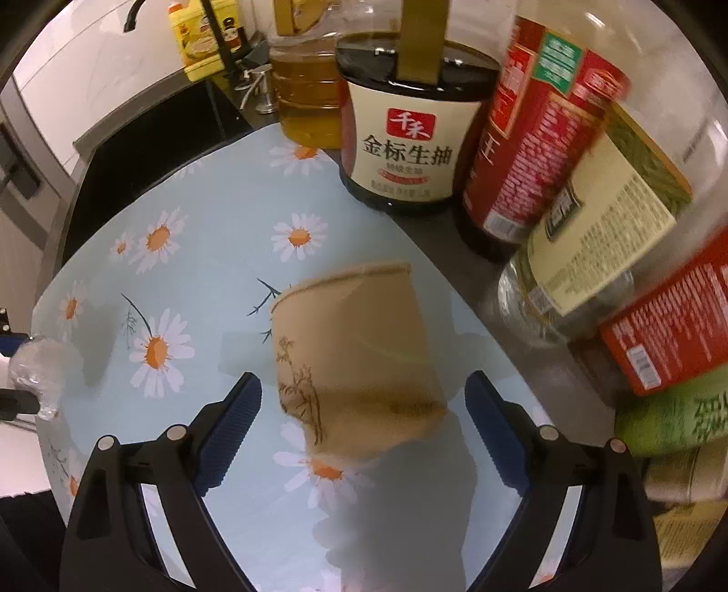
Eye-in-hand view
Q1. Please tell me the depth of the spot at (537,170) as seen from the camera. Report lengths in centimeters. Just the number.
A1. 10.2

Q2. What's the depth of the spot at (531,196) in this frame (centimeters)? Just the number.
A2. 11.7

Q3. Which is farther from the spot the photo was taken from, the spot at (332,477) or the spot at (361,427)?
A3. spot at (332,477)

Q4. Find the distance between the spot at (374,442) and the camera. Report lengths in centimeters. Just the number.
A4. 9.6

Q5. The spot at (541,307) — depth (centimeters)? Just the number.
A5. 11.7

